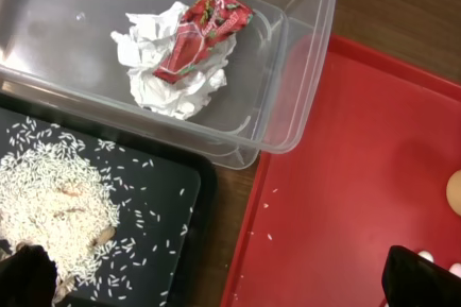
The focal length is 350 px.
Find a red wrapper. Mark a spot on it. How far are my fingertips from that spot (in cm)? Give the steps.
Where the fingertips would meet: at (215, 264), depth ≈ 9.5 cm
Red wrapper: at (217, 17), depth ≈ 35.1 cm
Forward = object depth - fingertip depth = 35.1 - 9.5 = 25.6 cm
Right of the fingertips ≈ -0.1 cm
Down from the fingertips ≈ -16.1 cm
Total distance = √(forward² + right² + down²) = √(25.6² + (-0.1)² + (-16.1)²) = 30.2 cm
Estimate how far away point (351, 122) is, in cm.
39.3
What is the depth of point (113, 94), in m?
0.342
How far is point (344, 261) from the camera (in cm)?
37.0
